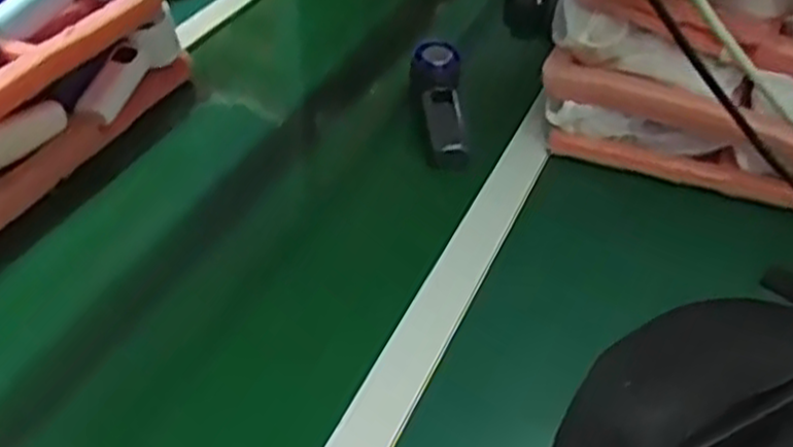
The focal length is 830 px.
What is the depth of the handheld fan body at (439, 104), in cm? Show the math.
Endpoints: (432, 40), (444, 168)
Real size ≈ 13.4 cm
Size in the image = √((444 − 432)² + (168 − 40)²) = 129 px
Distance = focal length × real size / size in the image = 830 × 13.4 / 129 = 86.2 cm
